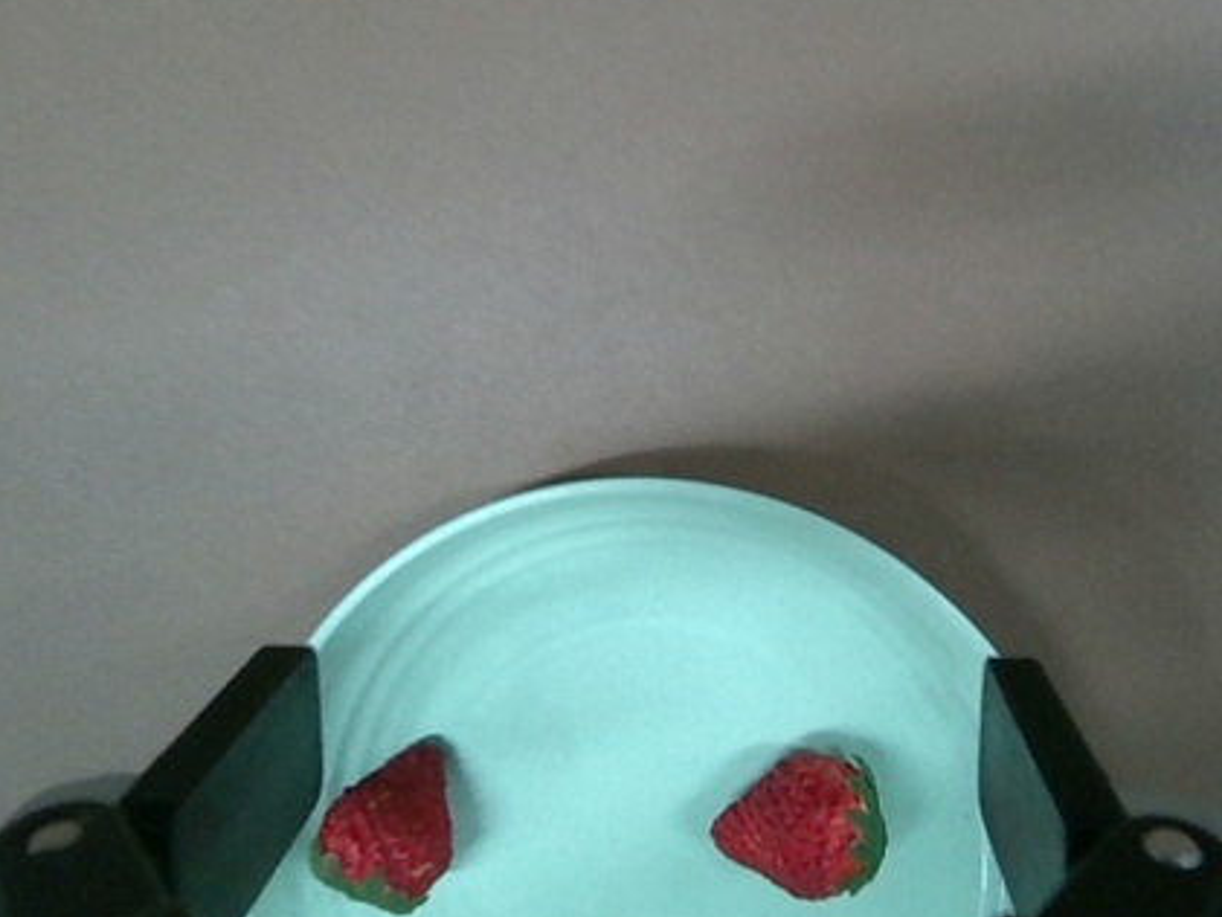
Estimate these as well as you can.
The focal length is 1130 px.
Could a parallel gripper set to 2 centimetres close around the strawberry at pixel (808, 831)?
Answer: no
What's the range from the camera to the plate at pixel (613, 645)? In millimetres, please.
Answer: 277 millimetres
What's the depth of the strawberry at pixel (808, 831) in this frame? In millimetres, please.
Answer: 253 millimetres
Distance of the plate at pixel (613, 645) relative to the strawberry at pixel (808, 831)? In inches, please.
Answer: 2.5 inches
